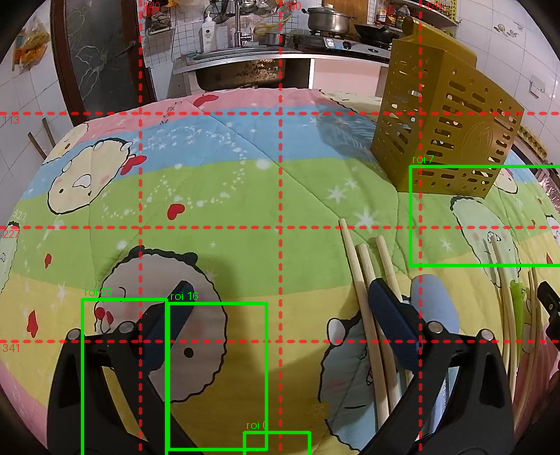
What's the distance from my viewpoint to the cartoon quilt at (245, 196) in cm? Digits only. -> 15.7
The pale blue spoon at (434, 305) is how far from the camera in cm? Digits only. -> 10.0
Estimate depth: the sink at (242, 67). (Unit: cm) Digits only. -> 76.5
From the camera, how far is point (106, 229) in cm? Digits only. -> 13.4
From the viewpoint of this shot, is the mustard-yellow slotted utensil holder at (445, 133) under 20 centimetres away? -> Yes
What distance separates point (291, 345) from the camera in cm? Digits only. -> 9.7
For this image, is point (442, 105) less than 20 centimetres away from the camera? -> Yes
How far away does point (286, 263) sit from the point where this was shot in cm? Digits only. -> 12.6
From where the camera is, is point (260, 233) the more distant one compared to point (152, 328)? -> Yes
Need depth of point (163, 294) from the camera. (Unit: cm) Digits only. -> 11.0
